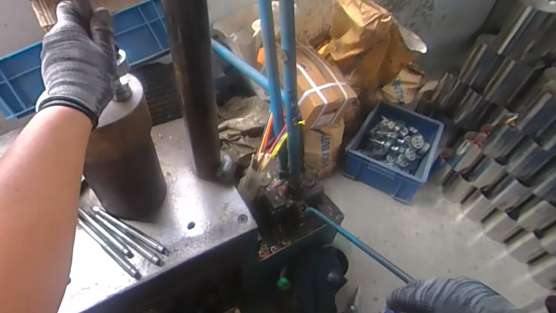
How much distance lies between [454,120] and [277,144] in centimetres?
96.0

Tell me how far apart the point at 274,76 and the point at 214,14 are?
59.3 cm

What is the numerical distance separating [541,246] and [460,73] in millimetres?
653

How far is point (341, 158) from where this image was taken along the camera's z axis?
123.1 centimetres

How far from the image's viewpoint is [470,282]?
0.356 metres

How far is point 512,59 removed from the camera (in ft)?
3.485

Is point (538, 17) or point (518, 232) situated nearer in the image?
point (538, 17)

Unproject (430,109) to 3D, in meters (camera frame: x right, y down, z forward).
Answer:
(0.690, -0.216, 1.423)

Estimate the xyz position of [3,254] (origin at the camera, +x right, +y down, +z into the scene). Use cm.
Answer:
(-19.5, 7.0, 20.6)

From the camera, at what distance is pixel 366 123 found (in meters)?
1.283

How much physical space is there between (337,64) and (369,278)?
793 mm

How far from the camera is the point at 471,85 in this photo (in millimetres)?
1194

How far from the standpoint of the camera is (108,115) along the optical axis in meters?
0.429

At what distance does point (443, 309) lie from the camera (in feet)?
1.088

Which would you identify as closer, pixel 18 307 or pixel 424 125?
pixel 18 307

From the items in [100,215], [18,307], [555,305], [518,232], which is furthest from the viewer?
[518,232]

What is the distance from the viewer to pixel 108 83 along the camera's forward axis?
14.08 inches

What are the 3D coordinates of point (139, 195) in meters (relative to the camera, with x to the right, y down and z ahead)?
(-0.272, 0.076, 0.583)

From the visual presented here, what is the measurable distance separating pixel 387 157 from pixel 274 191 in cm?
68.9

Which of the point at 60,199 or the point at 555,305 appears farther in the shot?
the point at 555,305

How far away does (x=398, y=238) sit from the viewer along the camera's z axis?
3.605 feet

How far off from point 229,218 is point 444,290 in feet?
1.293

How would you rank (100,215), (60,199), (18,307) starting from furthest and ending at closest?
(100,215) > (60,199) > (18,307)
